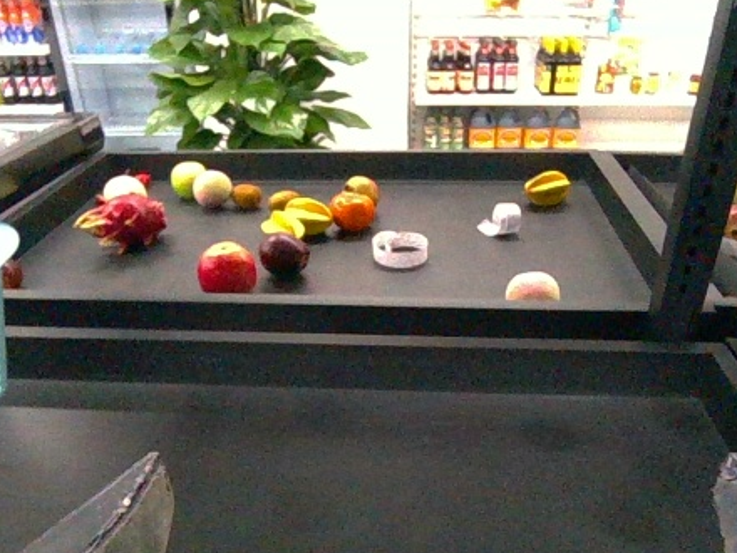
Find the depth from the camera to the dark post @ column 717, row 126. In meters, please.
0.720m
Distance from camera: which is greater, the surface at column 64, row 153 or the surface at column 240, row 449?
the surface at column 64, row 153
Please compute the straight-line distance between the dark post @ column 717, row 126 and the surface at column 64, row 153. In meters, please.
1.389m
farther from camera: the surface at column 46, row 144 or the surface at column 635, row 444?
the surface at column 46, row 144
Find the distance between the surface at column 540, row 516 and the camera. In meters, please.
0.647m
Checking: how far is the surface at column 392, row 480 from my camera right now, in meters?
0.703m
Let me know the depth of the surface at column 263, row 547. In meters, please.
0.625m
